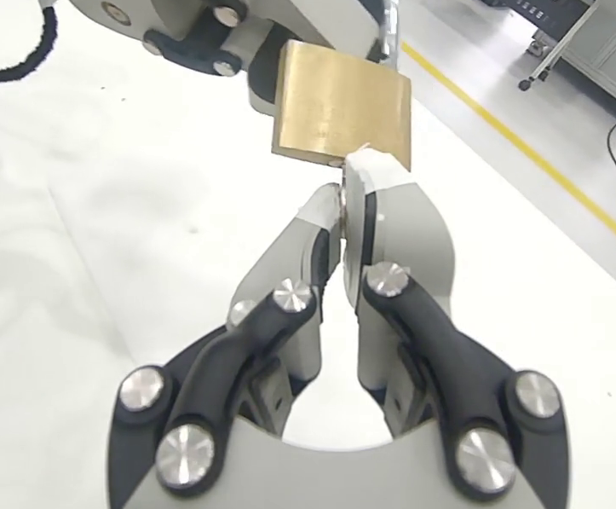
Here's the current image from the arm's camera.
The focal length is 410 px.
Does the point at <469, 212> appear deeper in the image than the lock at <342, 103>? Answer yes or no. yes
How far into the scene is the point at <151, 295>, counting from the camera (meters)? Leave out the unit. 0.290
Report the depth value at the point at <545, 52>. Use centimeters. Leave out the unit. 264.6
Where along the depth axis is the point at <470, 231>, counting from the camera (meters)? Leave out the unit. 0.428
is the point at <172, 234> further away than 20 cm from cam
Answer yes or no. yes
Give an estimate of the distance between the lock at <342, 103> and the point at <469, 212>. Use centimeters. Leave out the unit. 36.4
